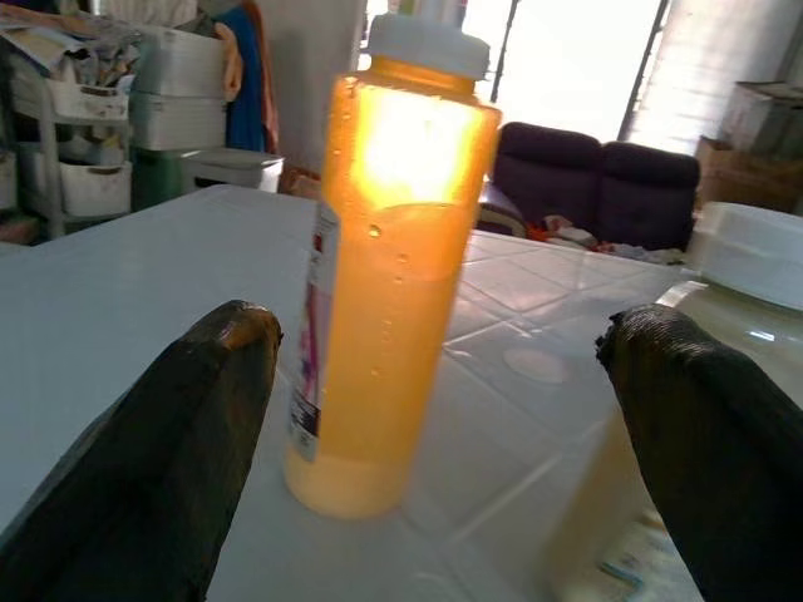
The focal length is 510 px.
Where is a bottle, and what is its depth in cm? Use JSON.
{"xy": [388, 275], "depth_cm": 16.2}
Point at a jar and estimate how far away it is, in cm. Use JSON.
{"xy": [753, 252], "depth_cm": 12.4}
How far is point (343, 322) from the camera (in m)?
0.167
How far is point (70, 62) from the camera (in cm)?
136.8
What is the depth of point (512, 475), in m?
0.230
